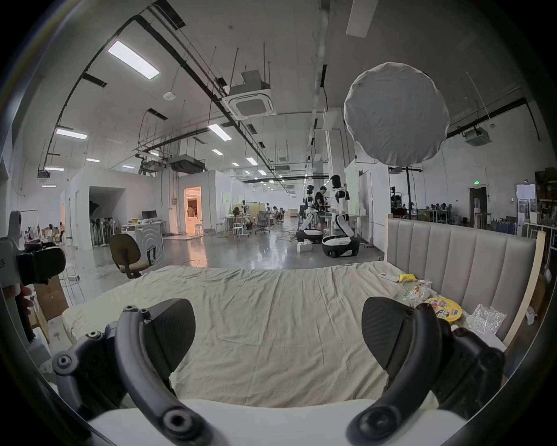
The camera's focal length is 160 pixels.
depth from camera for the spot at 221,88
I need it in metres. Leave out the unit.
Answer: 4.117
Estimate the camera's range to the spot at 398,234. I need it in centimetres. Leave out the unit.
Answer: 97.0
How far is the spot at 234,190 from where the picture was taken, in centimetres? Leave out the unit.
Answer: 806.5
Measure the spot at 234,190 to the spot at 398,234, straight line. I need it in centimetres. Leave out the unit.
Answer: 793.6
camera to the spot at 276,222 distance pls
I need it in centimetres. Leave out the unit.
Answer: 733.7
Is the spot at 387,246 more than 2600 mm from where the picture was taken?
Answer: no
